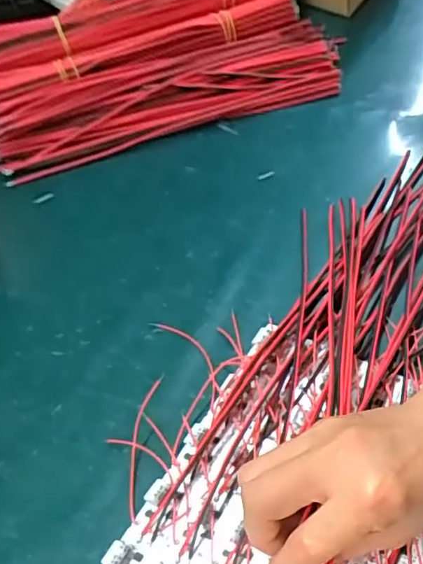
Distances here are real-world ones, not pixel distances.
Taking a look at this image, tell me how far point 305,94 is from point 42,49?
234 mm

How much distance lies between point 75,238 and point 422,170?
10.94 inches

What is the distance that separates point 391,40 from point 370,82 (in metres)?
0.079

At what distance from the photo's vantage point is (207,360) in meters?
0.368

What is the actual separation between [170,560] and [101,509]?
5.3 cm

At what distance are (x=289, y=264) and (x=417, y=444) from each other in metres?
0.212

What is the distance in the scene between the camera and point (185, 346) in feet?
1.245

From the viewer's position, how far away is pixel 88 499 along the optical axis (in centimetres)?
31.5

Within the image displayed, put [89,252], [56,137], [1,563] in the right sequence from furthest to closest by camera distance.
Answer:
1. [56,137]
2. [89,252]
3. [1,563]

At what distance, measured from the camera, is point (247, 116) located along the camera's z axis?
54.2 centimetres

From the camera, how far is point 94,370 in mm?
381

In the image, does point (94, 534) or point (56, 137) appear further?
point (56, 137)

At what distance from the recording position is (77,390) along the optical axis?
0.371 meters

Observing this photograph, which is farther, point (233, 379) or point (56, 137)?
point (56, 137)

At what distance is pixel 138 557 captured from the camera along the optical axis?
0.935 feet

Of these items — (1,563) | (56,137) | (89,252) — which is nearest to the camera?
(1,563)

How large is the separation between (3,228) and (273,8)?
32.4 cm

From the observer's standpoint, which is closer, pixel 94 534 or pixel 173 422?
pixel 94 534

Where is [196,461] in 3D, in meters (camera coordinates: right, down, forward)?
(-0.010, 0.106, 0.313)

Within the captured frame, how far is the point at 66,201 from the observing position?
19.83 inches

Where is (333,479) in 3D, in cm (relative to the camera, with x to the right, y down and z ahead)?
(5.2, 8.5, 21.8)

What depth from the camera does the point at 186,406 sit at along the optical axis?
346mm

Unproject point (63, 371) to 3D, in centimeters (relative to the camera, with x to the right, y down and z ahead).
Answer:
(-9.4, 6.4, 38.6)
